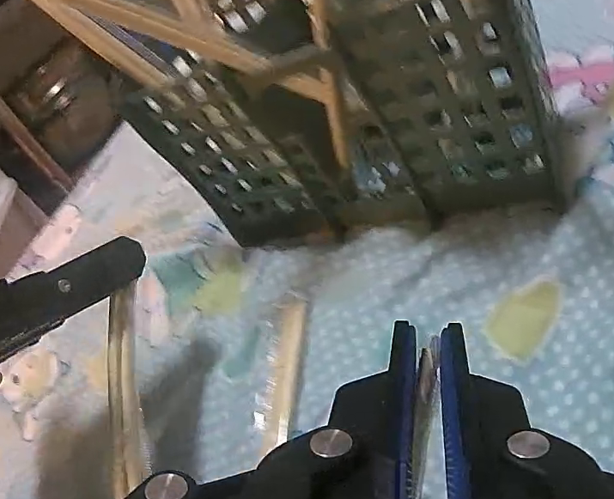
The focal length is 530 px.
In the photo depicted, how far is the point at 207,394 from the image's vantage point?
24.0 cm

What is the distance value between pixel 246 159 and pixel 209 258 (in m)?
0.08

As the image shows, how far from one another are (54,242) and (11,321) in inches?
12.53

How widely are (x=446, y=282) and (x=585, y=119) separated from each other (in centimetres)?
10.5

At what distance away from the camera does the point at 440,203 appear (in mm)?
224

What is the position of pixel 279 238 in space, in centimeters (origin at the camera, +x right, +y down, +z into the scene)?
(-1.5, -0.6, 27.8)

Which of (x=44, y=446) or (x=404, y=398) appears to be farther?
(x=44, y=446)

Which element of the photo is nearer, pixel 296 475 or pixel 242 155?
pixel 296 475

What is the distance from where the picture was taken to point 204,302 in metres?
0.28

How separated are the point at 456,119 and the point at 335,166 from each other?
0.213 feet

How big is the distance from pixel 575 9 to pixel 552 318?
0.715 ft

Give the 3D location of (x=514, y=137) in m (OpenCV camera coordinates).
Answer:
(0.076, -0.041, 0.182)

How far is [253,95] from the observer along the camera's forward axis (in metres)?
0.20

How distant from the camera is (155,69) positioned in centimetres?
23.0

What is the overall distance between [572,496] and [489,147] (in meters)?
0.15

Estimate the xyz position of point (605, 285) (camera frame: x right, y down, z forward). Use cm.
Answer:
(10.5, 1.4, 16.6)

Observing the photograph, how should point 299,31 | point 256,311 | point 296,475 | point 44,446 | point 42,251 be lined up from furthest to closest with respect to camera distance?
point 42,251, point 44,446, point 256,311, point 299,31, point 296,475

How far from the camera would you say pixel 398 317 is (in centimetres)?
20.9

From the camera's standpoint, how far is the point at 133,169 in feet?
1.47

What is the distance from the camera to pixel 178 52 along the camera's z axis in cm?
24.7

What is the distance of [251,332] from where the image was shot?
0.25 meters

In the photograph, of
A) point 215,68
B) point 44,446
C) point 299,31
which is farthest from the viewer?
point 44,446

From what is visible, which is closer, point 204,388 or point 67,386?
point 204,388
